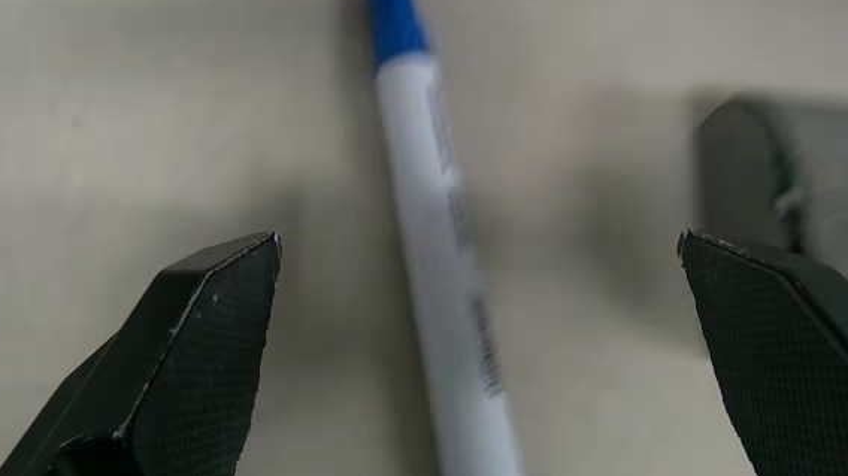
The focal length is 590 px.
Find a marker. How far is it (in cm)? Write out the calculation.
Position in the image: (445, 288)
Edges: (404, 255), (471, 243)
Apparent span = sqrt((471 - 404)^2 + (255 - 243)^2) = 68 px
Actual span ≈ 1.2 cm
Distance = focal length * actual span / apparent span = 590 * 1.2 / 68 = 10.4 cm
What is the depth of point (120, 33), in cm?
11.6
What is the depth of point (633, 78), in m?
0.135
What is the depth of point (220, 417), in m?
0.075
